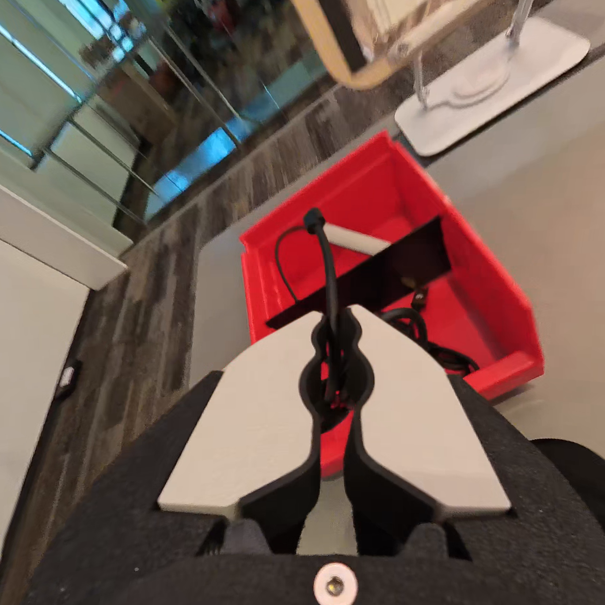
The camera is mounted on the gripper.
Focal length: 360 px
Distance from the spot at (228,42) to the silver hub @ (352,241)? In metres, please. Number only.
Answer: 6.25
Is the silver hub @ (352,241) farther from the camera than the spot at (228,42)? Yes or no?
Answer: no
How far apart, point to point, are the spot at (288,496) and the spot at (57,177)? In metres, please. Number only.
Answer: 4.39
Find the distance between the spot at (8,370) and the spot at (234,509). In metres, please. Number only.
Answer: 3.09
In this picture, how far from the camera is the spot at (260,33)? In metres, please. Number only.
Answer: 4.83
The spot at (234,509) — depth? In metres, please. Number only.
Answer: 0.06
